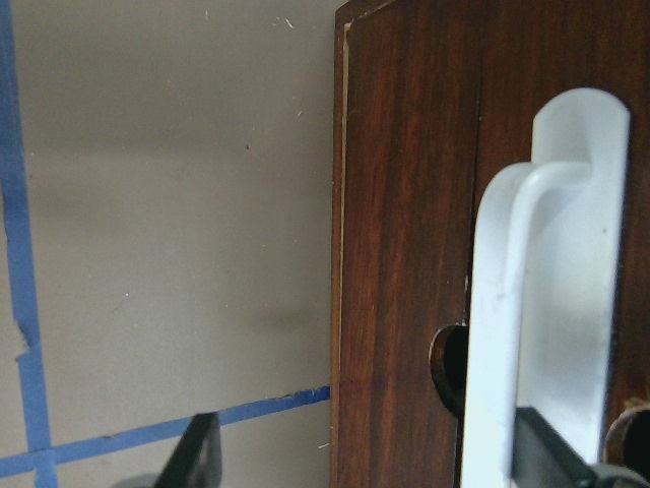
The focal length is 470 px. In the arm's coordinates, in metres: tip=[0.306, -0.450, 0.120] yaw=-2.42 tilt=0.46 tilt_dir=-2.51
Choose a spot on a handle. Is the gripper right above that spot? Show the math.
Handle: at (549, 212)
Spot straight below the gripper: (253, 322)
Gap right in the image ≈ 0.048 m
Gap up in the image ≈ 0.070 m
Image right, in the arm's axes = (cos(yaw), sin(yaw)) = (cos(-2.42), sin(-2.42)) = (-0.751, -0.661)
Image up, in the arm's axes = (-sin(yaw), cos(yaw)) = (0.661, -0.751)
Move = gap right * image right + gap up * image up = 0.048 * (-0.751, -0.661) + 0.070 * (0.661, -0.751) = (0.010, -0.084) m
New position = tip + move = (0.306, -0.450) + (0.010, -0.084) = (0.316, -0.534) m
Length of the move = sqrt(0.010^2 + (-0.084)^2) = 0.085 m
Lined up (within 0.02 m)? 0.085 >= 0.02, so no
